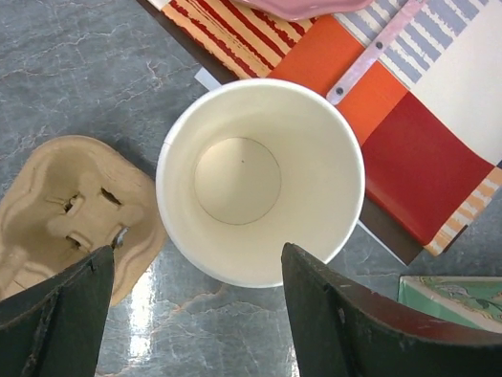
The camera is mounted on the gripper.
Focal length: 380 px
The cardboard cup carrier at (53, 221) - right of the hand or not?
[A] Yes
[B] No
[B]
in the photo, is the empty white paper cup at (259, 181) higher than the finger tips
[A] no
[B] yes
[B]
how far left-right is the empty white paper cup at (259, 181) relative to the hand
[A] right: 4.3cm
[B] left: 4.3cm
[A]
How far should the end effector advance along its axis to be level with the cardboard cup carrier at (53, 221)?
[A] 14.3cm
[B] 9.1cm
[B]
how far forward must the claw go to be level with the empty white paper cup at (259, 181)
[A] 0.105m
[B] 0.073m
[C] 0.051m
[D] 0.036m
[A]
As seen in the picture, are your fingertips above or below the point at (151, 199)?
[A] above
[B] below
[B]
